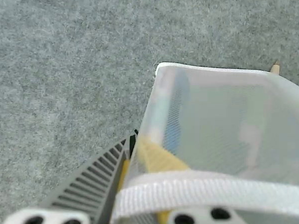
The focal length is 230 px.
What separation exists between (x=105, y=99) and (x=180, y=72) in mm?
89

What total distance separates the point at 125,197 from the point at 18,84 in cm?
20.5

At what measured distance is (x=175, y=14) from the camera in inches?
9.87

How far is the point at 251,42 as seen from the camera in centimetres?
26.8

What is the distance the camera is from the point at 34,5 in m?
0.228

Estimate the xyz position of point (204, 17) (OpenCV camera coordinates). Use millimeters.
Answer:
(63, -107, 256)

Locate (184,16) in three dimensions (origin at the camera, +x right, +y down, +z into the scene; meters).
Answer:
(0.039, -0.107, 0.253)

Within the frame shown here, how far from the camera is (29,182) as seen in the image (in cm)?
24.5

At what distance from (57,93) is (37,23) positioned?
74mm

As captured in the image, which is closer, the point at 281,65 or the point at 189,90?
the point at 189,90

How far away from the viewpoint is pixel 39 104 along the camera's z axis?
9.41 inches

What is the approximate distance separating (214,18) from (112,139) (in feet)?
0.587

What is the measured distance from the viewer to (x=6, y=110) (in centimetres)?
23.5

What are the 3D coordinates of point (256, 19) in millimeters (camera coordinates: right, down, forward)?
(125, -108, 266)

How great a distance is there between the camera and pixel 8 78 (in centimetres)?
23.2

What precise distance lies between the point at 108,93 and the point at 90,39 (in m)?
0.060

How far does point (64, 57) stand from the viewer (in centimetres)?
23.8

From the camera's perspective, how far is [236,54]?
266 mm

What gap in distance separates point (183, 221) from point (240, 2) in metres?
0.264

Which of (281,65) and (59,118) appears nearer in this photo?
(59,118)
